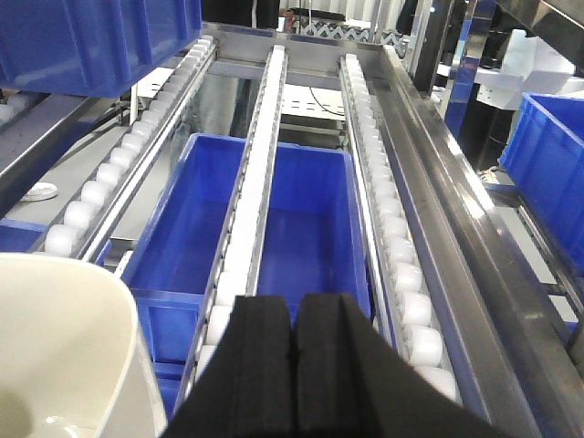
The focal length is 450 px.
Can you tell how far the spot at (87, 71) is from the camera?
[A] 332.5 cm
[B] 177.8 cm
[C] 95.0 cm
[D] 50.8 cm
[D] 50.8 cm
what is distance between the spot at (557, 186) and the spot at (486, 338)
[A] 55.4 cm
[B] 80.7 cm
[A] 55.4 cm
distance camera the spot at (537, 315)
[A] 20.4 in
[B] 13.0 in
[B] 13.0 in
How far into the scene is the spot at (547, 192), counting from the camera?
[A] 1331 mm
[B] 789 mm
[B] 789 mm
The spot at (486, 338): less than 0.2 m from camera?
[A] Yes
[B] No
[B] No
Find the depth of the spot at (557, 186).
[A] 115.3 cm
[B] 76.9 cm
[B] 76.9 cm
